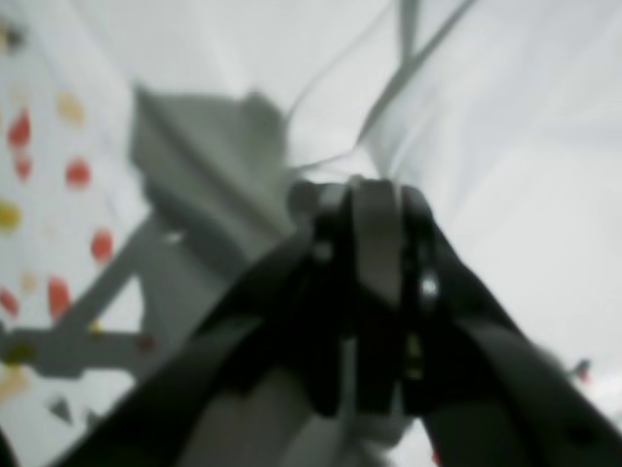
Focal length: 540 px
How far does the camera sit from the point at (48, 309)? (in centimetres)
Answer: Approximately 20.0 centimetres.
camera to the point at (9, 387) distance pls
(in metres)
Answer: I'd say 0.207 metres.
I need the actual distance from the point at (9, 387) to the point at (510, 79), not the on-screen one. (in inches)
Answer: They're about 8.1 inches apart.
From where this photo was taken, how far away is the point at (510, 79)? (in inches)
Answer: 6.3 inches or so.
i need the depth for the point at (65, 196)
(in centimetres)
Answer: The point at (65, 196) sits about 19.6 centimetres away.
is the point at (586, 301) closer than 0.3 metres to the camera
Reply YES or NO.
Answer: YES
